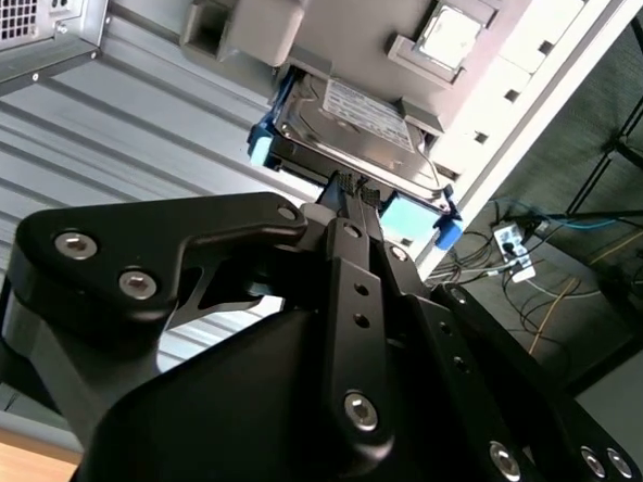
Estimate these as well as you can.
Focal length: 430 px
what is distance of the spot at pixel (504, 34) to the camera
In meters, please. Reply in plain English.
0.302 meters.
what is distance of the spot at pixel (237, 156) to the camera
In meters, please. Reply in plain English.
0.378 meters.
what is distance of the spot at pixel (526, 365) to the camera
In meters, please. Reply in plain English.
0.101 meters.
